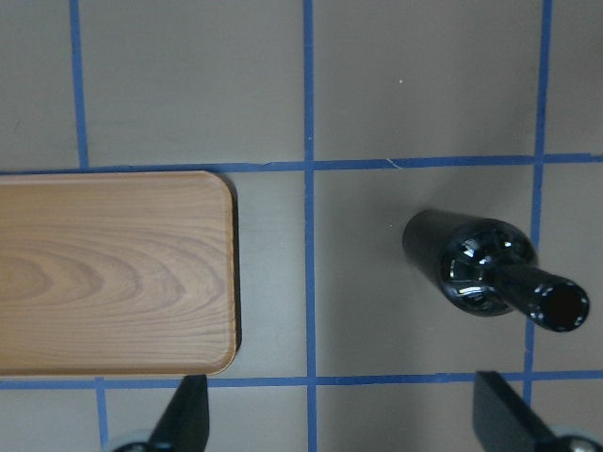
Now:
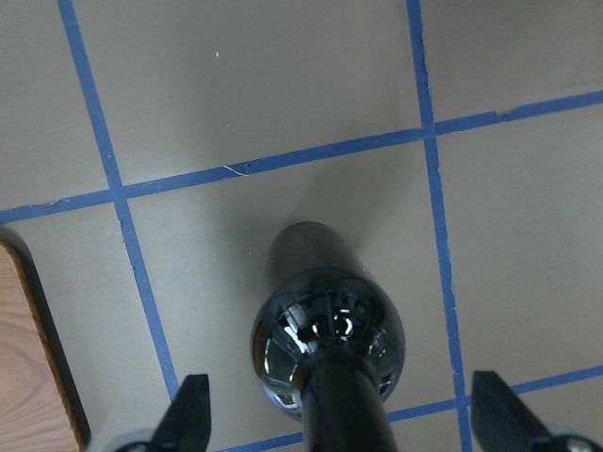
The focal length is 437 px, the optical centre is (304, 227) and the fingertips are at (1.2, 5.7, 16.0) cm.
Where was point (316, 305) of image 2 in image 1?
[485, 238]
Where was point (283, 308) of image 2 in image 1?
[460, 242]
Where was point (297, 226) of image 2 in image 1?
[431, 210]
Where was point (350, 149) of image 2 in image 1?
[479, 162]
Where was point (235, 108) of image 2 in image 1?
[403, 120]
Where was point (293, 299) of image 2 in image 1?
[467, 236]
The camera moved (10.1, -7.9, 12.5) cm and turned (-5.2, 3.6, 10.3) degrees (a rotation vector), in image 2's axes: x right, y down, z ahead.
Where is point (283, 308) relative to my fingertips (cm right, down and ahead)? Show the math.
Match in image 1: (460, 242)
Lens distortion: small
With the camera's turn undone = (460, 242) rotated by (5.2, -3.6, -10.3) degrees = (427, 177)
Parallax in x = 427 - 283 = 144 px
Pixels from centre = 427 - 304 = 123 px
Depth = (focal length * move right - pixels from centre * move ahead) / parallax = (437 * 10.1 - 123 * 12.5) / 144 = (4413.7 - 1537.5) / 144 = 2876.2 / 144 = 20.0 cm
Right of the camera = (x - centre x) * depth / focal length = (283 - 304) * 20.0 / 437 = -1.0 cm
Down from the camera = (y - centre y) * depth / focal length = (308 - 227) * 20.0 / 437 = 3.7 cm
Offset = (right, down, depth) - fingertips = (-1.0, 3.7, 20.0) - (1.2, 5.7, 16.0) = (-2.2, -2.0, 4.0) cm
Between the fingers? no
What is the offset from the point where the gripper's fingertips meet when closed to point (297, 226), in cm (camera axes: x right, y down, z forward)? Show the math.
Match in image 1: (431, 210)
Lens distortion: small
With the camera's turn undone = (431, 210) rotated by (5.2, -3.6, -10.3) degrees = (394, 151)
Parallax in x = 394 - 297 = 97 px
Pixels from centre = 394 - 304 = 90 px
Depth = (focal length * move right - pixels from centre * move ahead) / parallax = (437 * 10.1 - 90 * 12.5) / 97 = (4413.7 - 1125) / 97 = 3288.7 / 97 = 33.9 cm
Right of the camera = (x - centre x) * depth / focal length = (297 - 304) * 33.9 / 437 = -0.5 cm
Down from the camera = (y - centre y) * depth / focal length = (226 - 227) * 33.9 / 437 = -0.1 cm
Offset = (right, down, depth) - fingertips = (-0.5, -0.1, 33.9) - (1.2, 5.7, 16.0) = (-1.7, -5.8, 17.9) cm
Between the fingers? no
